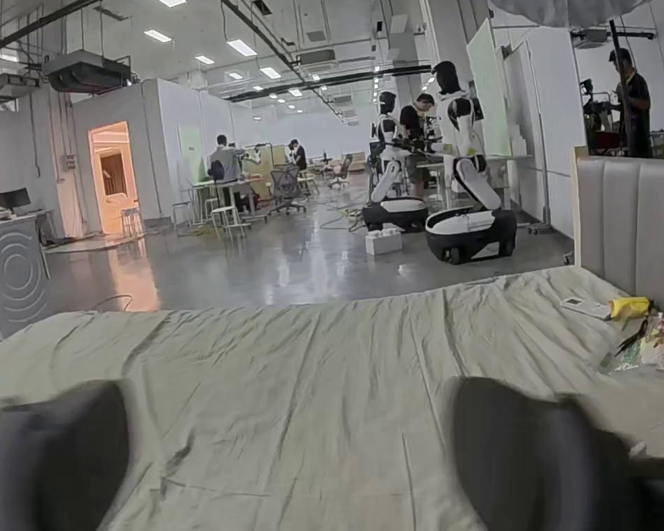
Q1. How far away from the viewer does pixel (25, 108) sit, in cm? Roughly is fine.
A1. 584

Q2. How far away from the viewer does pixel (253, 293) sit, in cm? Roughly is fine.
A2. 307

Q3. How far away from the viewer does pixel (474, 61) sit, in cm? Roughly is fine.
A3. 396

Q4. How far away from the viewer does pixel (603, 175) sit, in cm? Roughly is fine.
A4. 92

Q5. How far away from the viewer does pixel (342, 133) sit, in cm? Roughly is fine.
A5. 711

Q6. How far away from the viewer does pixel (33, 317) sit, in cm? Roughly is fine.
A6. 236

